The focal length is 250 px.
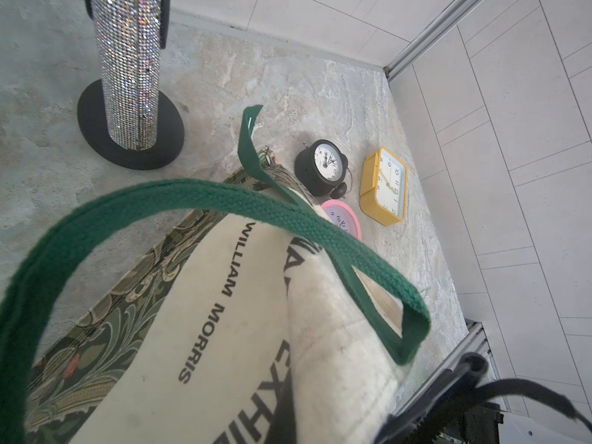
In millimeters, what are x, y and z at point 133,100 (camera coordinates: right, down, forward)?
(-127, -88, 202)

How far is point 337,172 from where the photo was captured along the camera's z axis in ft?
1.48

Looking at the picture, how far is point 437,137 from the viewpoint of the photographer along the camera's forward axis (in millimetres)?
667

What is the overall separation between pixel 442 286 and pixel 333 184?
40.3 centimetres

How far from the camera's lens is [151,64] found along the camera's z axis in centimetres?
18.4

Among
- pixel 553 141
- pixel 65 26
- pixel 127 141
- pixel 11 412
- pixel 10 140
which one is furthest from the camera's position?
pixel 553 141

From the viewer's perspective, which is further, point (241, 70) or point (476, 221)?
point (476, 221)

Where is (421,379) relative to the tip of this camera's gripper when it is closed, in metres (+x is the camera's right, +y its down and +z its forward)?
(0.253, 0.246, 0.391)

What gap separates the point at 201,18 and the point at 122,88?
0.32m

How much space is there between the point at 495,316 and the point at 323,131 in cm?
61.4

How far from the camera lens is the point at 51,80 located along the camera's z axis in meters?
0.30

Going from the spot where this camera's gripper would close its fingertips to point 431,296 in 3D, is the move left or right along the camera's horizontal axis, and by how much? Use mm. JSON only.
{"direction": "right", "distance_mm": 316}

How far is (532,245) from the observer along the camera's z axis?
1.761 ft

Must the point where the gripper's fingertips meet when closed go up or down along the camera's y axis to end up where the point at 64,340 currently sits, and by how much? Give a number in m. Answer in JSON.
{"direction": "down", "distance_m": 0.052}

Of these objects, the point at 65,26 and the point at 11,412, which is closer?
the point at 11,412

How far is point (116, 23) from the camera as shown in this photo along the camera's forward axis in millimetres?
162

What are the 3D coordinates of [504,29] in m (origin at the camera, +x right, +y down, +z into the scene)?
(0.448, -0.386, 0.536)

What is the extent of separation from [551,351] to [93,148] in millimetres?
919

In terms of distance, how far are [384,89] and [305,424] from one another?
2.504ft

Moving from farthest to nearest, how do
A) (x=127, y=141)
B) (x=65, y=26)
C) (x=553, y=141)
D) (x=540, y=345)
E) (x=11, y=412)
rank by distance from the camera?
(x=540, y=345) → (x=553, y=141) → (x=65, y=26) → (x=127, y=141) → (x=11, y=412)

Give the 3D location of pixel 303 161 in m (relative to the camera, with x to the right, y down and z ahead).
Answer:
(0.013, -0.097, 0.438)

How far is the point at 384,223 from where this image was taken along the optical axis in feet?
1.76

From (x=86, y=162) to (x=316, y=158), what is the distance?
12.37 inches

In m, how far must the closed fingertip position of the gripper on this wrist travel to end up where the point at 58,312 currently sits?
0.28

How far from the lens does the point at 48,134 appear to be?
0.928ft

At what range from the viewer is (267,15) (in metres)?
0.48

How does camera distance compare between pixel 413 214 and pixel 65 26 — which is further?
pixel 413 214
